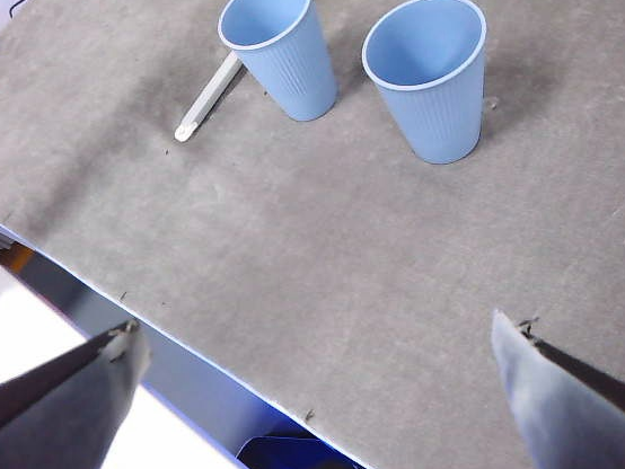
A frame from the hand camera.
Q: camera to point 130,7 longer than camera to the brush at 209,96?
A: Yes
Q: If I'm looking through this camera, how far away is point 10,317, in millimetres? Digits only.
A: 522
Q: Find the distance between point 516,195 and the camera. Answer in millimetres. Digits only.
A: 382
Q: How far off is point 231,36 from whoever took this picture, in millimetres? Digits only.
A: 430
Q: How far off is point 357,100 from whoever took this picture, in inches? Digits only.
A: 19.0
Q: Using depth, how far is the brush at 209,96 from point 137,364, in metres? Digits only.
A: 0.463
